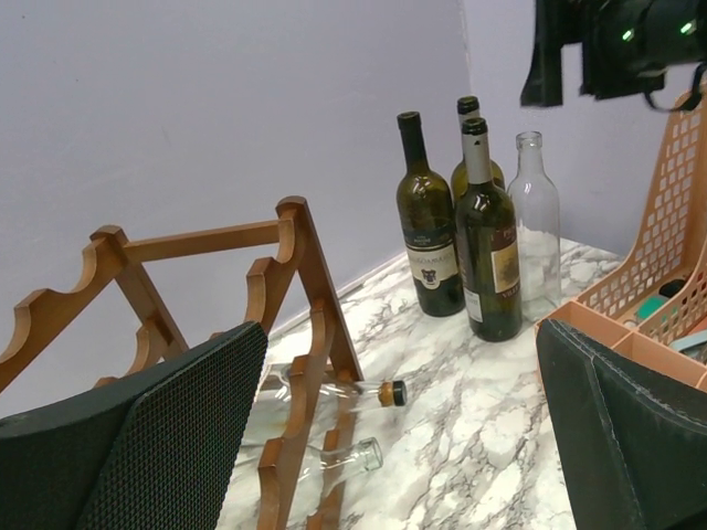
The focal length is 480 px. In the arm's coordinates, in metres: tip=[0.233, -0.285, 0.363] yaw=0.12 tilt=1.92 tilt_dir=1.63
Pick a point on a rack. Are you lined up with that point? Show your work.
Rack: at (49, 308)
Spot straight below the gripper: below the image
Error right in the image ≈ -0.335 m
Error up in the image ≈ 0.224 m
Image right, in the arm's axes = (cos(yaw), sin(yaw)) = (cos(0.12), sin(0.12)) = (0.993, 0.120)
Image up, in the arm's axes = (-sin(yaw), cos(yaw)) = (-0.120, 0.993)
Move = error right × image right + error up × image up = -0.335 × (0.993, 0.120) + 0.224 × (-0.120, 0.993) = (-0.360, 0.182) m
Goal = tip + move = (0.233, -0.285) + (-0.360, 0.182) = (-0.127, -0.103) m
Distance to move = √((-0.360)² + 0.182²) = 0.403 m
Lined up (within 0.02 m)? 0.403 ≥ 0.02, so no
